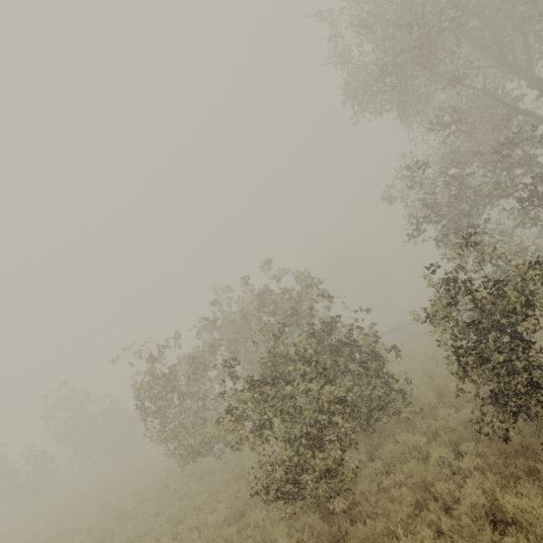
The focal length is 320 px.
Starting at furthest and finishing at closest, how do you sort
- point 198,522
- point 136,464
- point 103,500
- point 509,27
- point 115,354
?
point 115,354 → point 136,464 → point 103,500 → point 509,27 → point 198,522

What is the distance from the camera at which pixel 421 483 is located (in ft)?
20.2

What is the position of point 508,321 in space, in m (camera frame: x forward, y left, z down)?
(5.72, -4.27, 0.93)

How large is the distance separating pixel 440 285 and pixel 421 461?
4.07 m

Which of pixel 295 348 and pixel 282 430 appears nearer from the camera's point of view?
pixel 282 430

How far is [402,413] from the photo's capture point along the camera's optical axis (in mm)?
9223

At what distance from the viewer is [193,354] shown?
43.9ft

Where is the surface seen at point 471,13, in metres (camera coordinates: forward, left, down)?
(12.00, -7.33, -9.43)

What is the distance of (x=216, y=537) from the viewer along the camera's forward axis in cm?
730

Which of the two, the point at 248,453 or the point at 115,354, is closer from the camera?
the point at 248,453

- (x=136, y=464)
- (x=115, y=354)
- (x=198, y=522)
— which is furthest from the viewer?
(x=115, y=354)

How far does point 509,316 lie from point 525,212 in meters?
6.77

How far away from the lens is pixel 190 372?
38.9 feet

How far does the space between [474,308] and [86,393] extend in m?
28.6

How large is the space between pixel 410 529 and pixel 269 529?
3.11 meters

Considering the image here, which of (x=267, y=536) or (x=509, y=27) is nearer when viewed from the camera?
(x=267, y=536)

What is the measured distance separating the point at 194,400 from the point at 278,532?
6.64 meters

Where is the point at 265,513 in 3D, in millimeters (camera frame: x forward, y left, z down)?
(7171, 146, 5693)

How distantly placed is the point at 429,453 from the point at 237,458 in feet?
27.4

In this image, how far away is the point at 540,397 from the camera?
575 cm

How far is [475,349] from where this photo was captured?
19.3 ft

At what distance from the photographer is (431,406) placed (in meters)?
10.0

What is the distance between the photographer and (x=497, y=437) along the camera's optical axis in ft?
22.1
